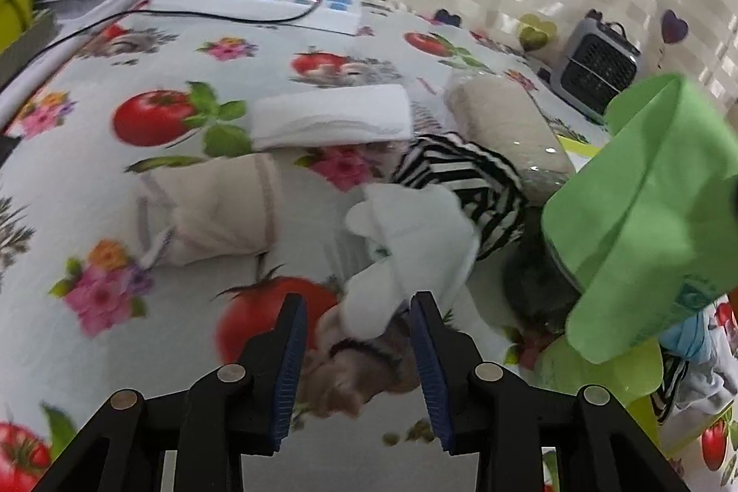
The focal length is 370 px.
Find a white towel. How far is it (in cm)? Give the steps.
Location: (348, 114)
Opposite edges: (250, 122), (411, 111)
Apparent span = √((411 − 250)² + (122 − 111)²) = 161 px
Physical span ≈ 10.2 cm
Distance from the camera = focal length × physical span / apparent span = 370 × 10.2 / 161 = 23.4 cm
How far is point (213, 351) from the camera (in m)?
0.148
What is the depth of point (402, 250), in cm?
16.9
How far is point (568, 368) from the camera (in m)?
0.147
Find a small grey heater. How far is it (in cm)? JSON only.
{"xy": [599, 63], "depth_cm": 39.9}
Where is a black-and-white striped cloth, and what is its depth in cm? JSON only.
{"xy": [480, 176], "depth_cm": 18.2}
